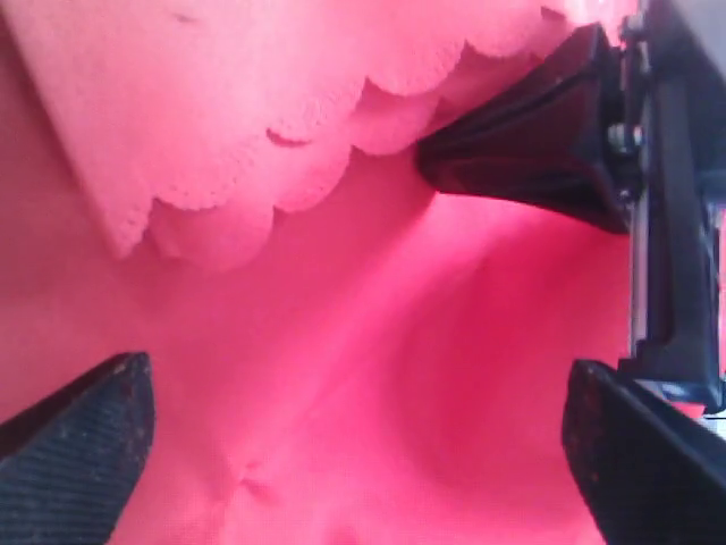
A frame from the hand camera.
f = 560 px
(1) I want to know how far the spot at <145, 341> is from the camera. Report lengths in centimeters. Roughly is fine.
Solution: It's roughly 16 centimetres from the lens.
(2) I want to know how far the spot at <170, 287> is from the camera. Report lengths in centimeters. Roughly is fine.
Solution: It's roughly 16 centimetres from the lens.
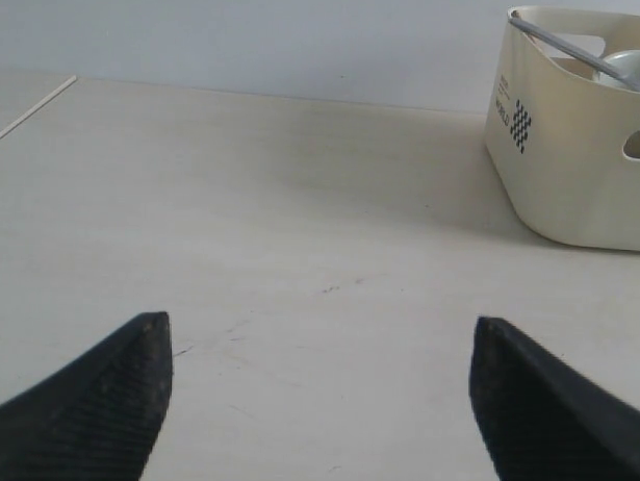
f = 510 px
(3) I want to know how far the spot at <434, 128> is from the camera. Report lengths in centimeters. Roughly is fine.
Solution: It's roughly 61 centimetres from the lens.
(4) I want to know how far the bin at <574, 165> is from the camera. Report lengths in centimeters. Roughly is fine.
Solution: It's roughly 39 centimetres from the lens.
